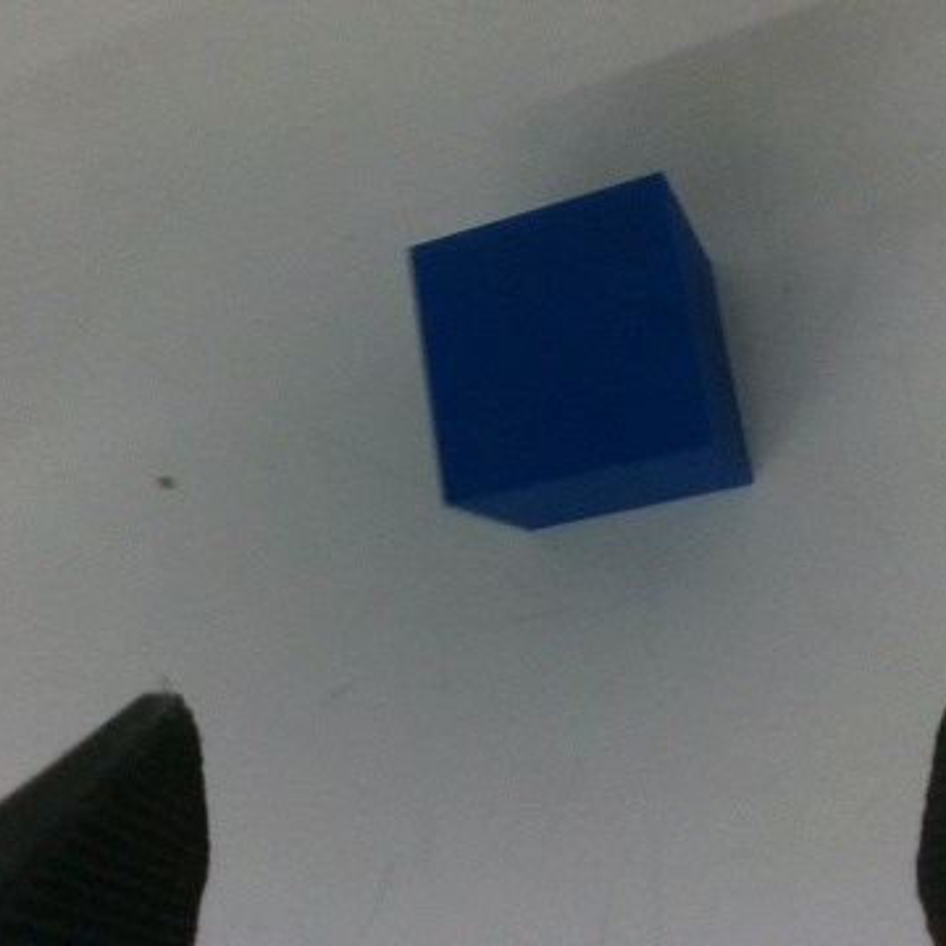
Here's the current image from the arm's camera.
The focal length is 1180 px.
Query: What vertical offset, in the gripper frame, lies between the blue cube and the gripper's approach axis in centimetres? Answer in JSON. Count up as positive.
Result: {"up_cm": 1.1}
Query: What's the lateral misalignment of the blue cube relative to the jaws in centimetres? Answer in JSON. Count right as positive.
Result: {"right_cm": 0.9}
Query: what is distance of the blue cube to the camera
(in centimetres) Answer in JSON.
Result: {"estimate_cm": 21.0}
